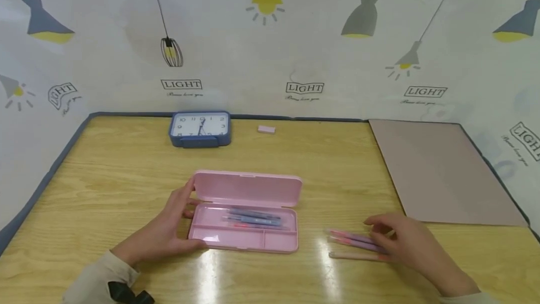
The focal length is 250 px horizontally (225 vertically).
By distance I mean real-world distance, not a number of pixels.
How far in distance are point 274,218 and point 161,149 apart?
32.9 centimetres

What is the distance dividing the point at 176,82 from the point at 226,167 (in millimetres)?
250

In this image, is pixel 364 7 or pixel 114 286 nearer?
pixel 114 286

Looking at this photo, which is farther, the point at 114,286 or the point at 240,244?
the point at 240,244

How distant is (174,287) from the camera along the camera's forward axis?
42.2 cm

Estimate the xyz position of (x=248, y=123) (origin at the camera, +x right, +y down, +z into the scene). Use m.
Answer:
(-0.057, -0.085, 0.667)

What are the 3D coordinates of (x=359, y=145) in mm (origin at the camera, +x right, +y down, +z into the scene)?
(223, -19, 636)

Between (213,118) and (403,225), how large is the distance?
0.477m

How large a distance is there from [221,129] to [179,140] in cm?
10.1

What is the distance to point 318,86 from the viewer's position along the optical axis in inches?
23.71

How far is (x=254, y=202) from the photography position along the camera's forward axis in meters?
0.498

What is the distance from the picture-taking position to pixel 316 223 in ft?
1.645

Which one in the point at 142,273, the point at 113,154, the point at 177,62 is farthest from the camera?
the point at 113,154

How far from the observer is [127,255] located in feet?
1.205

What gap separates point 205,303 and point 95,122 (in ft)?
1.797

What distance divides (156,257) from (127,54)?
17.58 inches

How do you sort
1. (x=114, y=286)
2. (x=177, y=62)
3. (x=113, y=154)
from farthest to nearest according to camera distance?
(x=113, y=154) > (x=177, y=62) > (x=114, y=286)

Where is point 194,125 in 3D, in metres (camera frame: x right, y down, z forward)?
(-0.188, -0.072, 0.615)

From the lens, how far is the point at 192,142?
58.8 centimetres

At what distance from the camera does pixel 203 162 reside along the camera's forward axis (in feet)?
1.910

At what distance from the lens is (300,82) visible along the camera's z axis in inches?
23.20

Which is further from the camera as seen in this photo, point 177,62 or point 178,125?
point 178,125

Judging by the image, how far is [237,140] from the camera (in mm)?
628
